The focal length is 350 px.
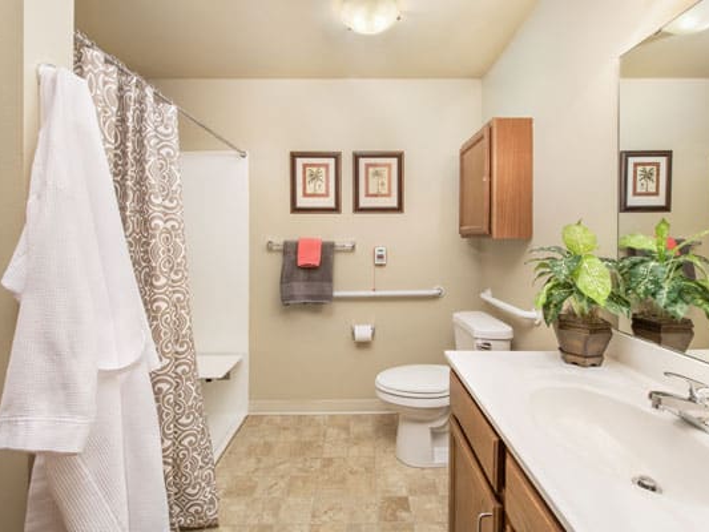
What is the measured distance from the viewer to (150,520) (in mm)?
992

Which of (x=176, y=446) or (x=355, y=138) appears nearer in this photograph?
(x=176, y=446)

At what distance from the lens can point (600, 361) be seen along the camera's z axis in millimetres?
1079

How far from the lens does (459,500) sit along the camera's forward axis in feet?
3.68

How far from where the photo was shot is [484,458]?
0.87 meters

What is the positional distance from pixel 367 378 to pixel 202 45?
2.37m

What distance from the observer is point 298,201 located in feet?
8.18

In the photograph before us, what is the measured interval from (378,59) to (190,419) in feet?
7.29

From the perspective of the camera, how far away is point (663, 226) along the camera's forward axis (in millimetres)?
971

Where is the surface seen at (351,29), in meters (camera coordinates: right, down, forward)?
(-0.01, -1.25, 1.86)

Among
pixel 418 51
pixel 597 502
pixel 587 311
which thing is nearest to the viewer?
pixel 597 502

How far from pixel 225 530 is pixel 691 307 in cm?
186

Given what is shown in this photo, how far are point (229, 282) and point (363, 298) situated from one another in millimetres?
948

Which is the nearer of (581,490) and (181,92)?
(581,490)

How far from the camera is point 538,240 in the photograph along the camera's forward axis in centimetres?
167

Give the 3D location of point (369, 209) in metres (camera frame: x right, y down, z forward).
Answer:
(0.11, -0.40, 2.48)

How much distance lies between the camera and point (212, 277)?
2.49 metres

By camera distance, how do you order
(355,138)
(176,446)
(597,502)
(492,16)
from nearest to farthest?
(597,502), (176,446), (492,16), (355,138)

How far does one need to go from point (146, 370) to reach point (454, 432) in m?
0.98

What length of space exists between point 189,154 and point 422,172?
161 cm

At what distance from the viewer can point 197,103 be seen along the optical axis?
2.52 m

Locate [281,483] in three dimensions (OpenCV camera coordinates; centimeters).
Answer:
(-37, 110, 180)

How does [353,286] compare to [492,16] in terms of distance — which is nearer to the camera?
[492,16]
